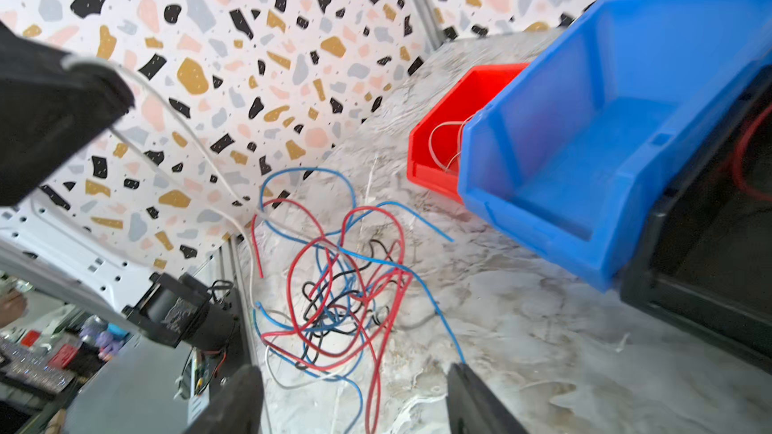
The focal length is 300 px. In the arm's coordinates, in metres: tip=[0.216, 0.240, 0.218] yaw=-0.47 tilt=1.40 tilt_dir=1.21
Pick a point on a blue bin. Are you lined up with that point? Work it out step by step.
Blue bin: at (577, 146)
Where the gripper would land if lowered straight down: below the image
Offset right in the image ~ 0.183 m
Offset up in the image ~ 0.275 m
Image right, in the arm's axes = (cos(yaw), sin(yaw)) = (cos(-0.47), sin(-0.47)) = (0.892, -0.453)
Image up, in the arm's axes = (-sin(yaw), cos(yaw)) = (0.453, 0.892)
Move = offset right * image right + offset up * image up = 0.183 * (0.892, -0.453) + 0.275 * (0.453, 0.892) = (0.288, 0.162) m
New position = tip + move = (0.216, 0.240) + (0.288, 0.162) = (0.504, 0.402) m
Distance to move = sqrt(0.288**2 + 0.162**2) = 0.330 m
Lined up (within 0.02 m)? 0.330 >= 0.02, so no
